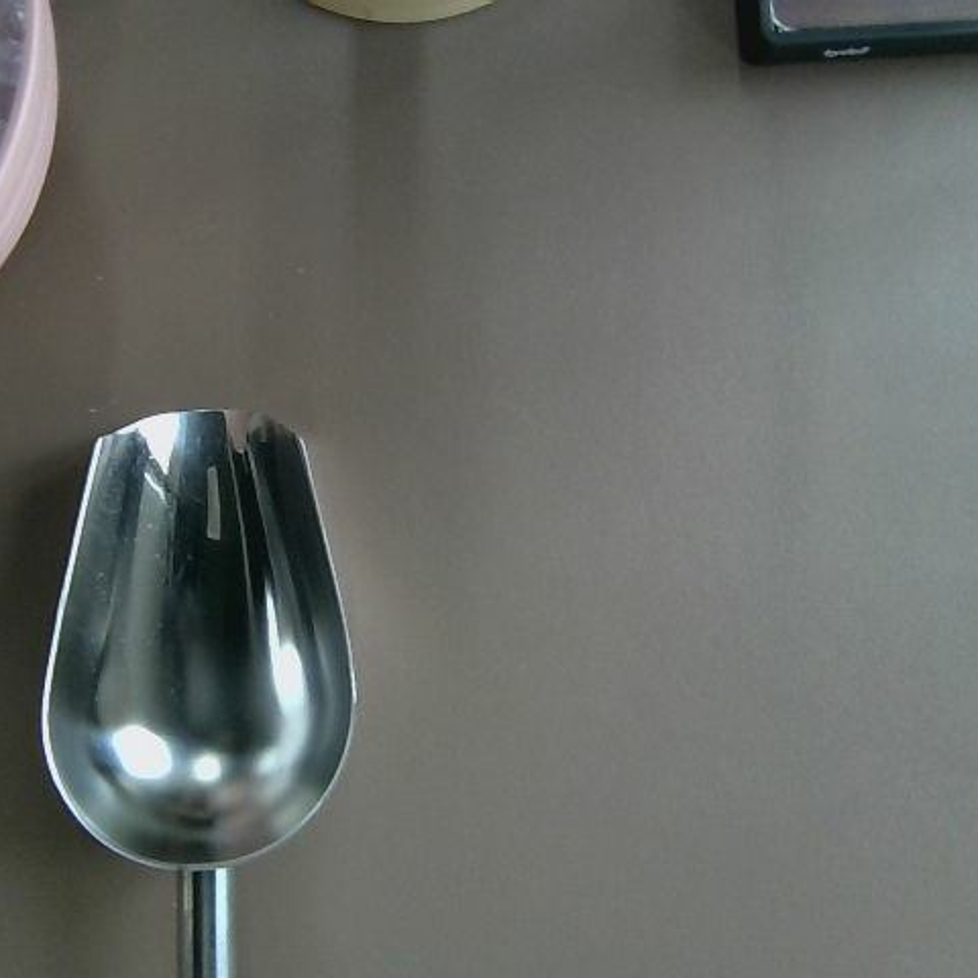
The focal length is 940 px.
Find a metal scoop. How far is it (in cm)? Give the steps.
Pixel: (200, 691)
Endpoints: (171, 867), (246, 415)
Size in the image = √((246 - 171)² + (867 - 415)²) = 458 px
Real size ≈ 14.4 cm
Depth = focal length · real size / size in the image = 940 · 14.4 / 458 = 29.6 cm
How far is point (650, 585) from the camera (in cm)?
33.1
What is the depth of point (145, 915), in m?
0.326
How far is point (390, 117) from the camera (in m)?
0.333
